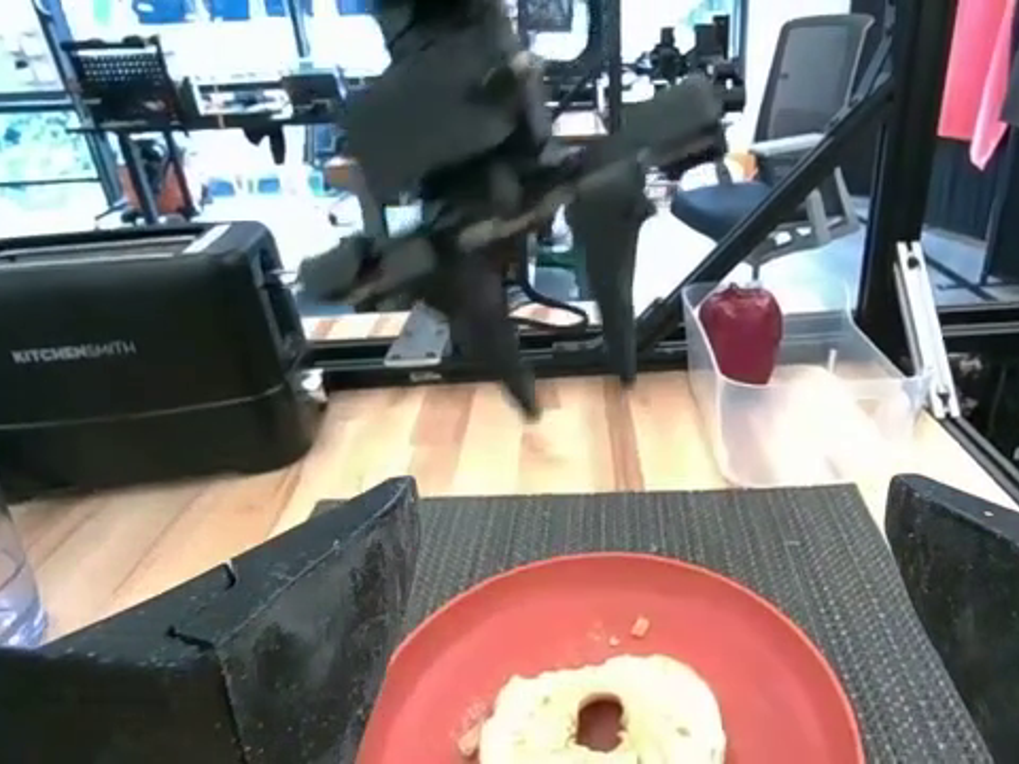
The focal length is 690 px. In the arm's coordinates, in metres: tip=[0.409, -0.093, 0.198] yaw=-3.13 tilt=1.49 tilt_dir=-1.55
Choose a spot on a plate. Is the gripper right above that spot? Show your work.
Plate: pixel (608, 639)
Going straight down, the gripper lands: below the image
Error right in the image ≈ -0.010 m
Error up in the image ≈ 0.163 m
Image right, in the arm's axes = (cos(yaw), sin(yaw)) = (cos(-3.13), sin(-3.13)) = (-1.000, -0.012)
Image up, in the arm's axes = (-sin(yaw), cos(yaw)) = (0.012, -1.000)
Move = error right × image right + error up × image up = -0.010 × (-1.000, -0.012) + 0.163 × (0.012, -1.000) = (0.012, -0.163) m
Goal = tip + move = (0.409, -0.093) + (0.012, -0.163) = (0.421, -0.256) m
Distance to move = √(0.012² + (-0.163)²) = 0.163 m
Lined up (within 0.02 m)? 0.163 ≥ 0.02, so no
